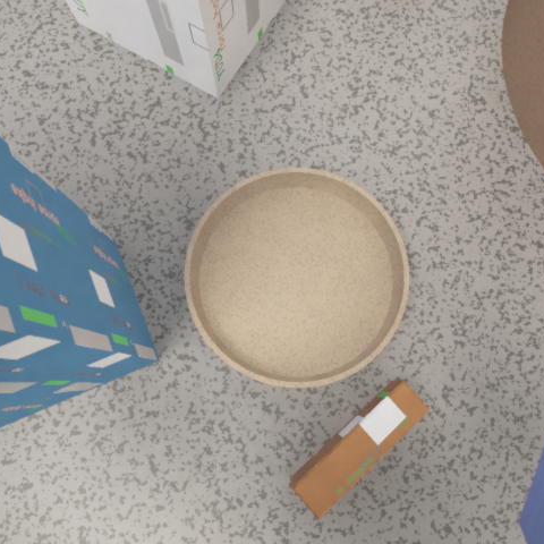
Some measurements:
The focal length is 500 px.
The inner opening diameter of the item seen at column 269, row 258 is 80 mm.
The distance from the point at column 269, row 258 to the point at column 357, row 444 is 76 mm.
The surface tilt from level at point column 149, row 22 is 90°.
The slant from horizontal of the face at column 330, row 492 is 0°.
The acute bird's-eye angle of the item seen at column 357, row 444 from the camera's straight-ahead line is 51°.
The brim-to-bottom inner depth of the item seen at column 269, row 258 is 11 mm.
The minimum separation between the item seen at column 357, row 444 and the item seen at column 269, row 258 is 12 mm.
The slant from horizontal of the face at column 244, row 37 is 90°.
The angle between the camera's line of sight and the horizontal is 77°.
